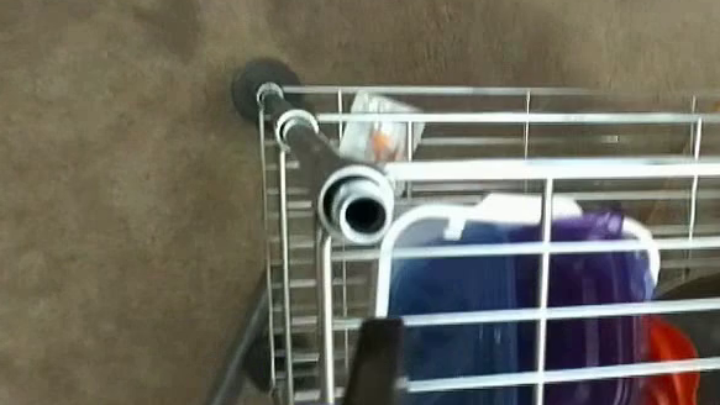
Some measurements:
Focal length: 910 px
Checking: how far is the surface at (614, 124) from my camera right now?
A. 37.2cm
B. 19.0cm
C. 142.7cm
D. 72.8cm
C
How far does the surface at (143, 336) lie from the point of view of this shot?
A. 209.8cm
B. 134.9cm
B
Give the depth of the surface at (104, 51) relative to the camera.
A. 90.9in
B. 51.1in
B
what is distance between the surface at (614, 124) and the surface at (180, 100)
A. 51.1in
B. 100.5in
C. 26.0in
C
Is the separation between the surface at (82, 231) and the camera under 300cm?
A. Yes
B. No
A
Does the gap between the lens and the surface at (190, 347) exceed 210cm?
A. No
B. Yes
A
